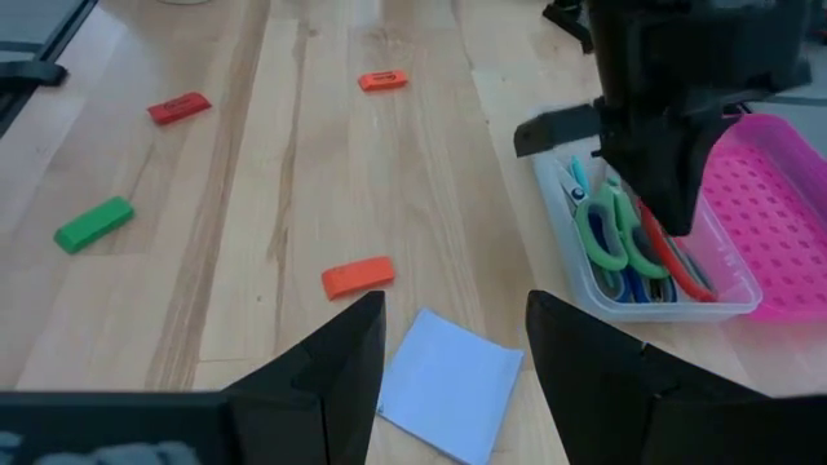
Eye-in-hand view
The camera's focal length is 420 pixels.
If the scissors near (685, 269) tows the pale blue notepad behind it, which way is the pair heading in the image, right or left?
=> right
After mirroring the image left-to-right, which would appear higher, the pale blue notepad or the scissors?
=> the scissors
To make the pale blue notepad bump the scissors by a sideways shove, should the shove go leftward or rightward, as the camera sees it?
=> rightward
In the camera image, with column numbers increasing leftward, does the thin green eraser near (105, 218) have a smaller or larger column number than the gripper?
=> larger
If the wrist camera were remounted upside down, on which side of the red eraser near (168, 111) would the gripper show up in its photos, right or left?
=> left
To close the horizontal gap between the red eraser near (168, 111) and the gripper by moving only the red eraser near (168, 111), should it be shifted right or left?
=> right
